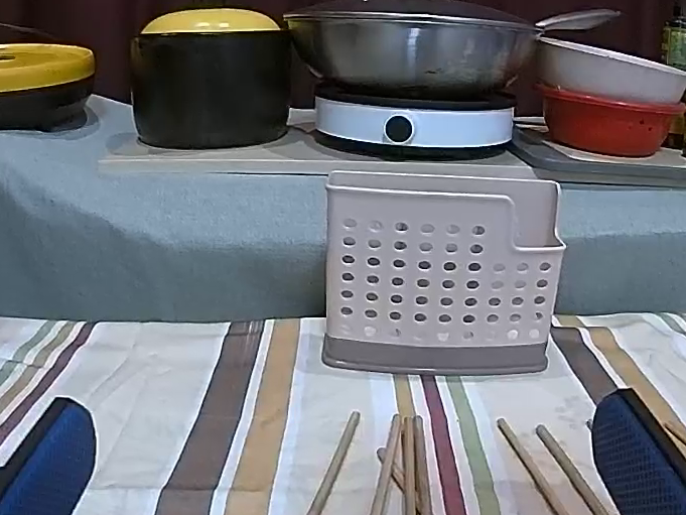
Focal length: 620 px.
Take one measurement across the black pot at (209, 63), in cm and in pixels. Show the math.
Real span ≈ 20.2 cm
Opposite edges: (131, 70), (289, 70)
Apparent span = 289 − 131 = 158 px
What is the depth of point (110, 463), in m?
0.348
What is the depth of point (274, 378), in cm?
46.8
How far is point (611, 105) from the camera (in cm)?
69.8
